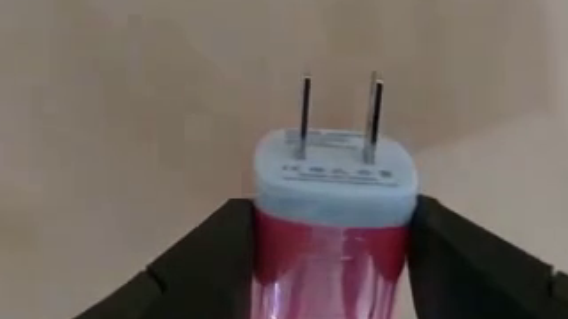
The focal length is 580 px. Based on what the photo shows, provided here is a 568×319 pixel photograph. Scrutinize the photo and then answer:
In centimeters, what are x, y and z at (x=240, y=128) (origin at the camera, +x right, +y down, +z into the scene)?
(-1.0, -0.7, 12.8)

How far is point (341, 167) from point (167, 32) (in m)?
0.046

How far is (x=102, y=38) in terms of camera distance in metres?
0.116

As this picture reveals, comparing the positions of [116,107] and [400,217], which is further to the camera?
[116,107]

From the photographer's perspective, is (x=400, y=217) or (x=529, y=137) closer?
(x=400, y=217)

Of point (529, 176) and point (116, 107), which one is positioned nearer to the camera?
point (116, 107)

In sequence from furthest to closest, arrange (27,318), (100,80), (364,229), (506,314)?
(27,318), (100,80), (364,229), (506,314)

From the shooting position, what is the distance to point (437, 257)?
90mm

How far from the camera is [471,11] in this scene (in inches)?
4.94

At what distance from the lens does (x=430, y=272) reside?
0.307 feet

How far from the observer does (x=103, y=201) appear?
131 mm

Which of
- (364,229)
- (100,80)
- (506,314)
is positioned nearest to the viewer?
(506,314)

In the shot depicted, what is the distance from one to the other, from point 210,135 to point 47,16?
4.1cm

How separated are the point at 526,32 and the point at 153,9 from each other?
8.2 centimetres

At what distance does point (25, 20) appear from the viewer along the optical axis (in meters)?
0.112

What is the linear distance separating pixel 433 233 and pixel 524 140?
62 mm

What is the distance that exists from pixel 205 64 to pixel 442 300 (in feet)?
0.217

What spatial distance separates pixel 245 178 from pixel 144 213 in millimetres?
25

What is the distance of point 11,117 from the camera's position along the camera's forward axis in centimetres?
12.0

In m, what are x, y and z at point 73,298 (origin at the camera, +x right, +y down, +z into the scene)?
(-0.050, 0.033, 0.140)

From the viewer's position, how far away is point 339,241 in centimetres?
9.8

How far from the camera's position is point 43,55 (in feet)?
0.379

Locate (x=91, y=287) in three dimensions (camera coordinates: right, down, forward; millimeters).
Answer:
(-46, 31, 139)
